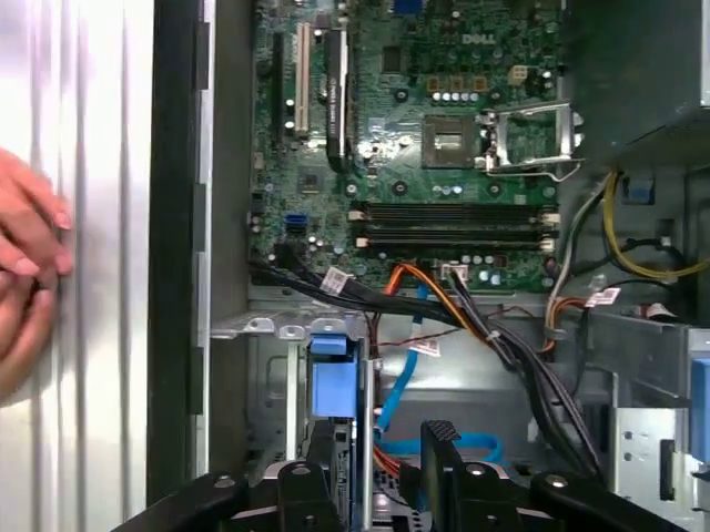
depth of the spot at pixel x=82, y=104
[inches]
15.1 in
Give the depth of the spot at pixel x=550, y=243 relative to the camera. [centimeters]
33.4 cm
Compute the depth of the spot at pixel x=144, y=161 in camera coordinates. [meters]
0.380 m
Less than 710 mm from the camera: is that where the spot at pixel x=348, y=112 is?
yep
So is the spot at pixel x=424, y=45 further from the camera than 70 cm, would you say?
nope
